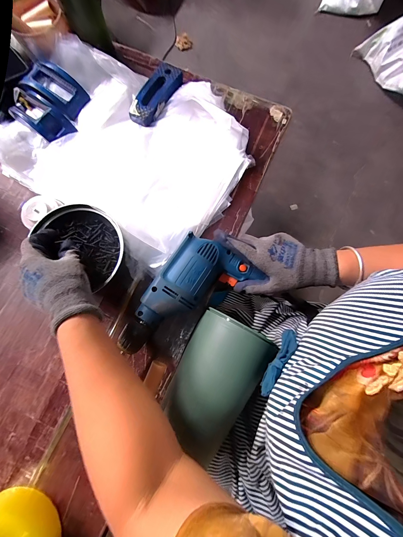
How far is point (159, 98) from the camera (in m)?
0.470
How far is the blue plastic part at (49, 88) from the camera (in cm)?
47.9
